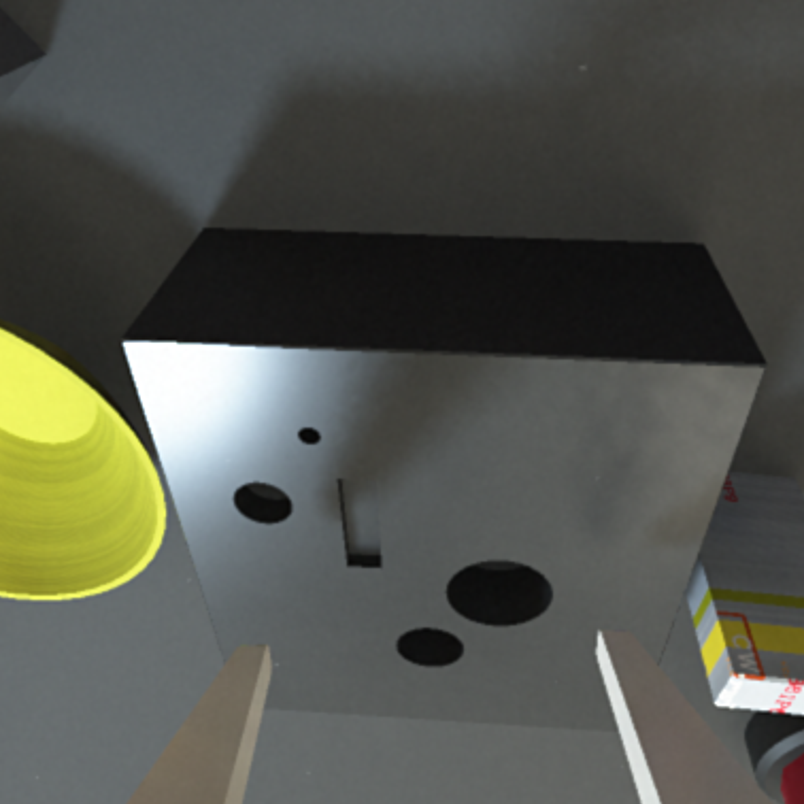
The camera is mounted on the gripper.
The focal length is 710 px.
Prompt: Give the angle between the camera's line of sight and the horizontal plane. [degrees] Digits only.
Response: 51

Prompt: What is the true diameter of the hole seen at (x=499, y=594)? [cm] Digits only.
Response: 3

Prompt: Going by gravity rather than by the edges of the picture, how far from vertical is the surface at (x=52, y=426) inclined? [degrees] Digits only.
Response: 90

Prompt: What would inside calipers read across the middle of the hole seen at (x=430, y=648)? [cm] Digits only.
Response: 2

